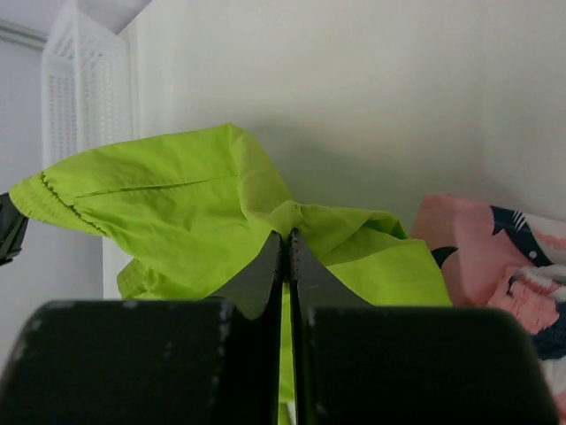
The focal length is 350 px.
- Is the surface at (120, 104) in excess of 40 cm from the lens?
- yep
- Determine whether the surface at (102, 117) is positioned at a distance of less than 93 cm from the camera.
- yep
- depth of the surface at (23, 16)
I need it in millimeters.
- approximately 593 mm
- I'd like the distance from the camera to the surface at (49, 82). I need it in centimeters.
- approximately 74.6 cm
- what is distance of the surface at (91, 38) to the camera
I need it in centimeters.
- approximately 61.8 cm
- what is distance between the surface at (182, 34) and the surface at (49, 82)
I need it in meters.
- approximately 0.379 m
